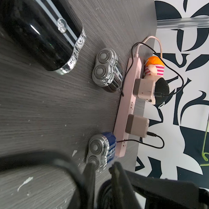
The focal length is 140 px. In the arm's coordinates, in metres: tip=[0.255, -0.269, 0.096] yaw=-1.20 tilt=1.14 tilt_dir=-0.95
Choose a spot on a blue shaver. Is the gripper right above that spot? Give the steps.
Blue shaver: pixel (103, 148)
Where the gripper would land: (21, 140)
Error right in the image ≈ 0.106 m
Error up in the image ≈ -0.065 m
Image right, in the arm's axes = (cos(yaw), sin(yaw)) = (cos(-1.20), sin(-1.20)) = (0.362, -0.932)
Image up, in the arm's axes = (-sin(yaw), cos(yaw)) = (0.932, 0.362)
Move = error right * image right + error up * image up = 0.106 * (0.362, -0.932) + (-0.065) * (0.932, 0.362) = (-0.022, -0.122) m
Goal = tip + move = (0.255, -0.269) + (-0.022, -0.122) = (0.233, -0.391) m
Distance to move = sqrt((-0.022)^2 + (-0.122)^2) = 0.124 m
Lined up (within 0.02 m)? 0.124 >= 0.02, so no
